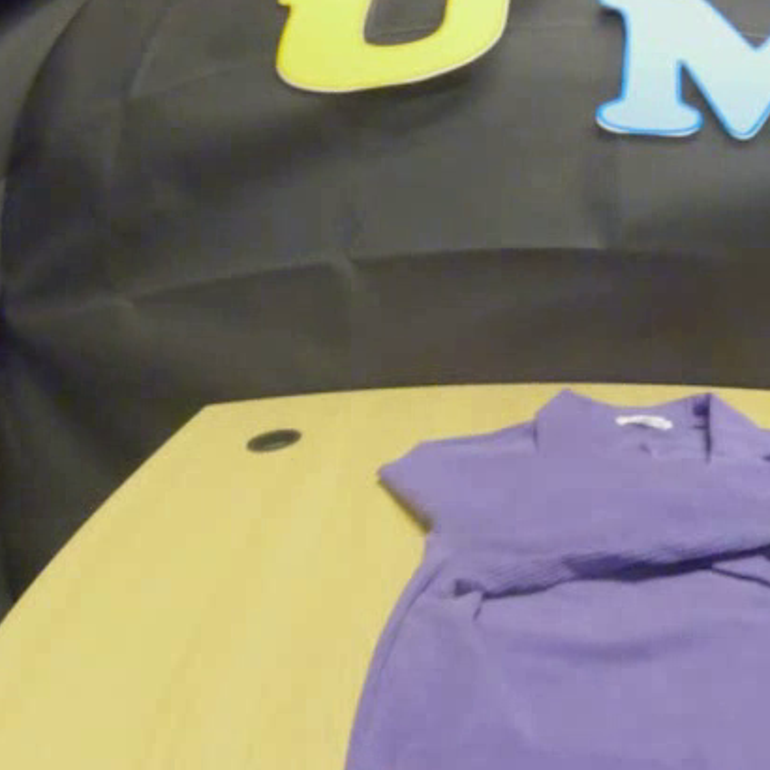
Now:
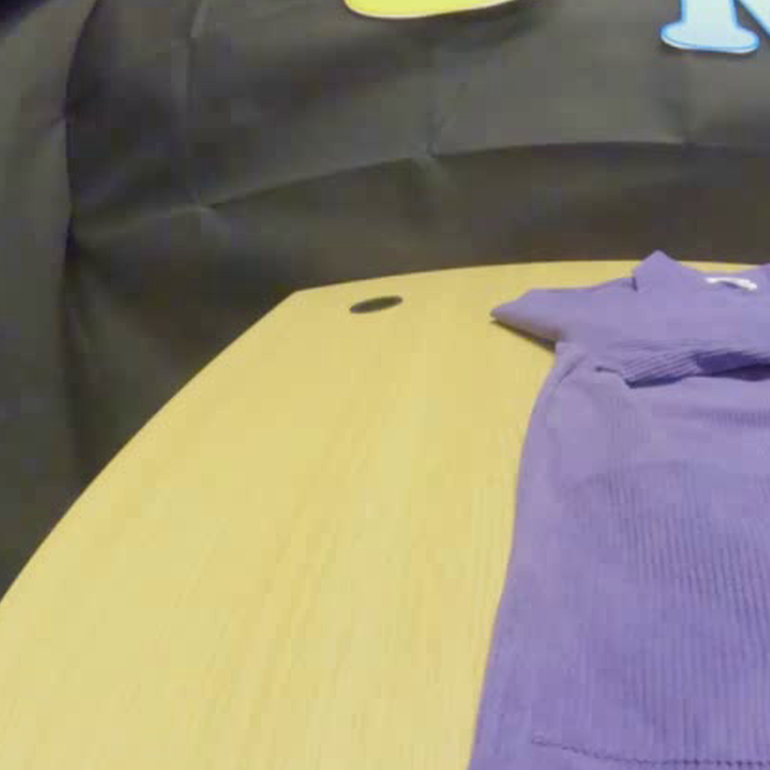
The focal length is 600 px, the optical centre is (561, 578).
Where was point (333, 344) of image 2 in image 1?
[229, 485]
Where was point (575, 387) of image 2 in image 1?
[425, 616]
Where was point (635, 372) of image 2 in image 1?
[500, 583]
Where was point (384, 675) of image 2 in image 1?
out of view
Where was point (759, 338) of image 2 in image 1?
[645, 530]
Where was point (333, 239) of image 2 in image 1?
[247, 348]
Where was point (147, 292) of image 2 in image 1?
[70, 385]
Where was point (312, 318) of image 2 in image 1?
[212, 451]
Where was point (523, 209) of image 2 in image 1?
[436, 324]
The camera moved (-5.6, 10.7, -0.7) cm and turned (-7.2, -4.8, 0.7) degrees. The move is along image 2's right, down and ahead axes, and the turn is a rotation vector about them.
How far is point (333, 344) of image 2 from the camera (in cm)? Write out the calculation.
Same point in image 1: (229, 485)
Lens distortion: too large to triangulate
Depth ≈ 49.4 cm
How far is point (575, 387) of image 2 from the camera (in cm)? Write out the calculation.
Same point in image 1: (425, 616)
Lens distortion: too large to triangulate
Depth ≈ 35.3 cm
